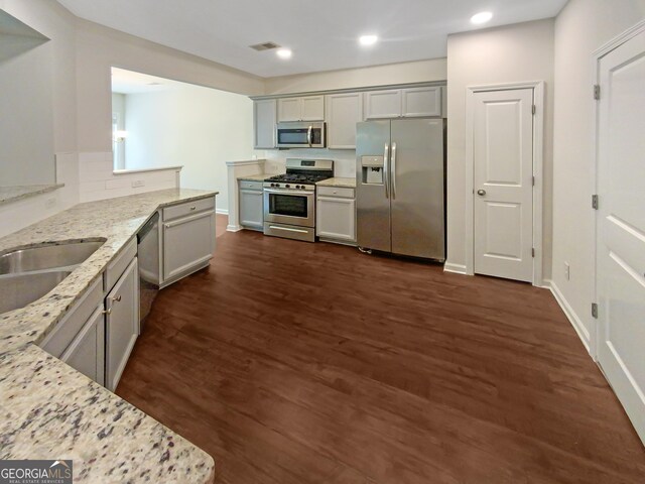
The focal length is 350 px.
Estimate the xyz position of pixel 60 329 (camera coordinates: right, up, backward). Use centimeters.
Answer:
(-93, -31, -125)

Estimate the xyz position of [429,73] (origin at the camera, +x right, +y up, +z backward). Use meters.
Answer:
(1.47, 2.31, -4.79)

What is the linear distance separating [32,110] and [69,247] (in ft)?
4.73

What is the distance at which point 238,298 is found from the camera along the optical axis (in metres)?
3.39

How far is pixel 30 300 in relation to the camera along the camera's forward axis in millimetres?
1637

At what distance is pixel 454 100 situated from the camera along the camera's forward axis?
383 cm

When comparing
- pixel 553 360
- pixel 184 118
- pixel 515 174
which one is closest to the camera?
pixel 553 360

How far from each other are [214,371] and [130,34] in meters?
3.66

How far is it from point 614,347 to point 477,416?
3.15 ft

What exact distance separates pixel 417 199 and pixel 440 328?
6.48ft

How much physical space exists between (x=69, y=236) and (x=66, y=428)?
182 centimetres

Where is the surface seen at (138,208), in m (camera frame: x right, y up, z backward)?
(-1.60, 0.29, -3.04)

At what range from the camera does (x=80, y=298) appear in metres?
1.38

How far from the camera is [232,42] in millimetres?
4117

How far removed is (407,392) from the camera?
6.80 ft

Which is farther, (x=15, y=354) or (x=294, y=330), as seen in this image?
(x=294, y=330)

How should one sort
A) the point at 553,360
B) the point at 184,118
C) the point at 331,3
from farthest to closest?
the point at 184,118 → the point at 331,3 → the point at 553,360

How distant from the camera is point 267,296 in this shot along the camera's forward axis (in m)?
3.45

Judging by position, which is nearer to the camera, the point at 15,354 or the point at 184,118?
the point at 15,354

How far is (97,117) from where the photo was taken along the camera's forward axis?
3418 mm

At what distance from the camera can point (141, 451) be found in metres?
0.60

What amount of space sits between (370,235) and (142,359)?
127 inches
